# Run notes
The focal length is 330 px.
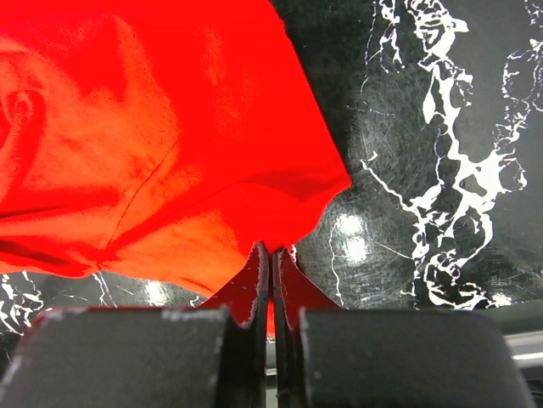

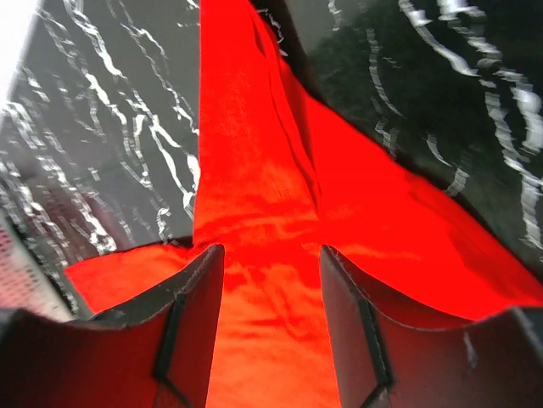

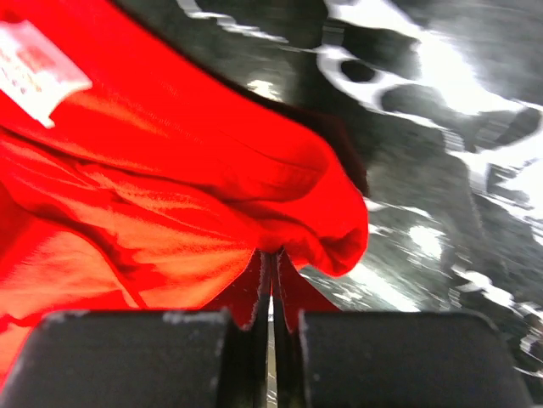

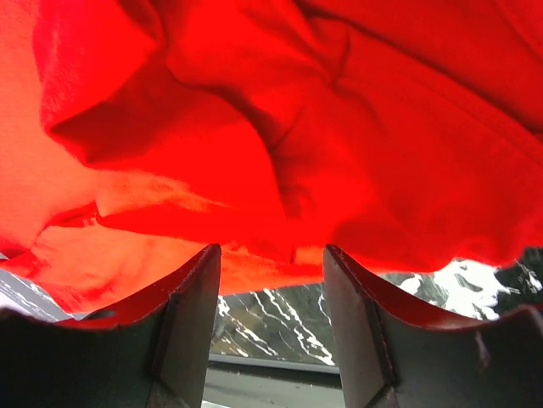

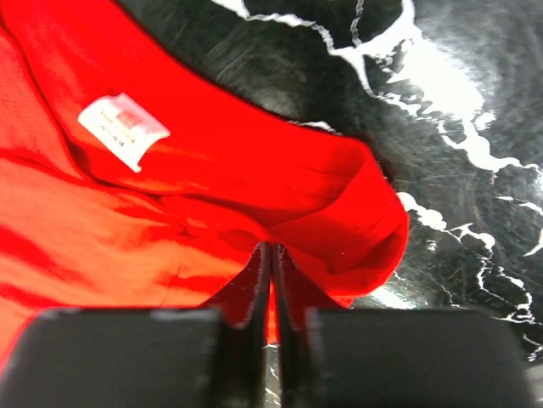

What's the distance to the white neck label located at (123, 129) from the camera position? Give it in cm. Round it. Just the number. 13
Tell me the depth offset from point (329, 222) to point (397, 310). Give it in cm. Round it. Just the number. -11
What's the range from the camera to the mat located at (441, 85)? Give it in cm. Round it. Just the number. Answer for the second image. 15
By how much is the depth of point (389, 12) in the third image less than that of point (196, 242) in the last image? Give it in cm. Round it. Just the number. 8
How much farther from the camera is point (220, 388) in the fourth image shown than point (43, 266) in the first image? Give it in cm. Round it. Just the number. 23
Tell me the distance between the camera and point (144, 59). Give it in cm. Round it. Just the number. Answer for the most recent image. 12
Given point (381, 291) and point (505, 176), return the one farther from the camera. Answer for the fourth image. point (505, 176)
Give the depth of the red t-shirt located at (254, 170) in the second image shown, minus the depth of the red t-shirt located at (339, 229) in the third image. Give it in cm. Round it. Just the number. 9
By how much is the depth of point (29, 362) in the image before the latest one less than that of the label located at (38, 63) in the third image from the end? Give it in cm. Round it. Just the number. 7
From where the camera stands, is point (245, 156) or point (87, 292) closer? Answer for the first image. point (245, 156)
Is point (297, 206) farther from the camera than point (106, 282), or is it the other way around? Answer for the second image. point (106, 282)
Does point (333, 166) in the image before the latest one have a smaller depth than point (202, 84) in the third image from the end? No.
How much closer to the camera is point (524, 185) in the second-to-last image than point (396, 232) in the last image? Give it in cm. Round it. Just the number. 3
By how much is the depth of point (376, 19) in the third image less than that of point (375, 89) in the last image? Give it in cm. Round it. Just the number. 3
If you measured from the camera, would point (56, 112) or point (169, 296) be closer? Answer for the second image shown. point (169, 296)
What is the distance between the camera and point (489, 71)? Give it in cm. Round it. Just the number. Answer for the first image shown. 18
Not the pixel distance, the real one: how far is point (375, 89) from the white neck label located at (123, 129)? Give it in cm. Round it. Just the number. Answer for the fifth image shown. 9
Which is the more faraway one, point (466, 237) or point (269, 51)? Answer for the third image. point (466, 237)
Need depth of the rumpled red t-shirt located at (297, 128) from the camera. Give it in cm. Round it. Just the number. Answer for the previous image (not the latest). 13
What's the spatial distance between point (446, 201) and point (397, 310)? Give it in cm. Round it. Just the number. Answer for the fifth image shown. 12
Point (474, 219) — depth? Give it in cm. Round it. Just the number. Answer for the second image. 16
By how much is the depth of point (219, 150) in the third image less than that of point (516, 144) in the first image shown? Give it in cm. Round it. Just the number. 7
